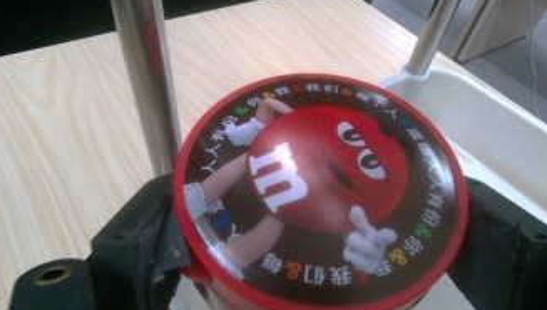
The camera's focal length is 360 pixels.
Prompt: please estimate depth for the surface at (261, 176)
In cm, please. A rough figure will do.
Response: 8 cm.

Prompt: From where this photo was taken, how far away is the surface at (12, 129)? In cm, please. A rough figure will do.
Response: 26 cm.

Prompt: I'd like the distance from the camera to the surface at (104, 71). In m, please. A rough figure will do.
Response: 0.32 m.

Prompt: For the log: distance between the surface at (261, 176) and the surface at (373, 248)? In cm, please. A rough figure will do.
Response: 3 cm.

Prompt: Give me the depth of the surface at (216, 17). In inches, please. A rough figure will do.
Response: 16 in.

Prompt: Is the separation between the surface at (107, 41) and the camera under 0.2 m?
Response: No.

